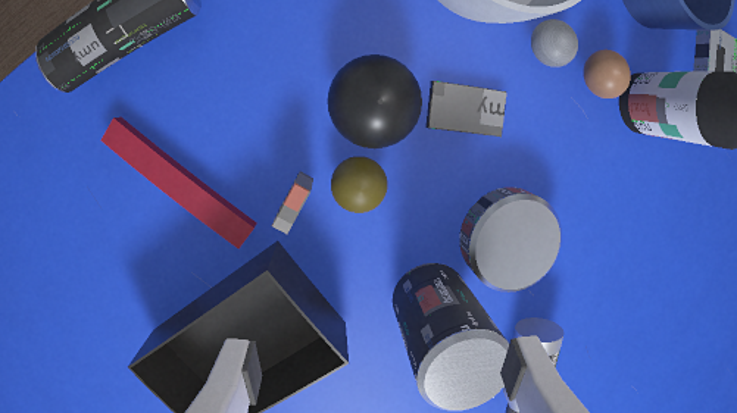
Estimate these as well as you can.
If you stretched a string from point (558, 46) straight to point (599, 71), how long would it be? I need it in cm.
4.6

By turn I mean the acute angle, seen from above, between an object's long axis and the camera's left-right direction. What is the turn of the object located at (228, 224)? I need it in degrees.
39

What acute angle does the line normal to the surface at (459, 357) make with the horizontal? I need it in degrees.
90

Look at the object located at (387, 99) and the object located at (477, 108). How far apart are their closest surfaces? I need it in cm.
1.9

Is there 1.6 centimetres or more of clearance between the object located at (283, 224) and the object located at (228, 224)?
Yes

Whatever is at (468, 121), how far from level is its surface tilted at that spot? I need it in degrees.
0

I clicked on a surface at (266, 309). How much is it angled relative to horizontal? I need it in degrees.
0

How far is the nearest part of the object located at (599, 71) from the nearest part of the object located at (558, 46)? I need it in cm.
1.6

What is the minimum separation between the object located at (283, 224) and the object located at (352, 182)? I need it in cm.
1.3

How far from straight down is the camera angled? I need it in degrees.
15

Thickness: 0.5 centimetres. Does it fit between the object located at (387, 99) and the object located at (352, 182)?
Yes

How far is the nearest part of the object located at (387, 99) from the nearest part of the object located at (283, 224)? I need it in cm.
4.2

